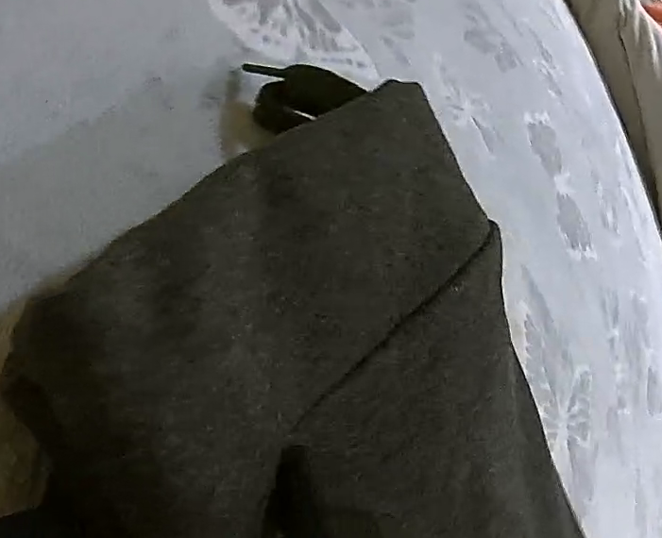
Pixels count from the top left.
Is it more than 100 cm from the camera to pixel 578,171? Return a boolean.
False
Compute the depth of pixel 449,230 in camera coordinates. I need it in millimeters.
161 mm
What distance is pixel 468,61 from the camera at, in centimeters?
36.7 cm
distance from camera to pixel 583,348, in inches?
14.5 in
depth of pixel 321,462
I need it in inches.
4.7 in
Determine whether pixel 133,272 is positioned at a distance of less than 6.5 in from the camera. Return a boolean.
True
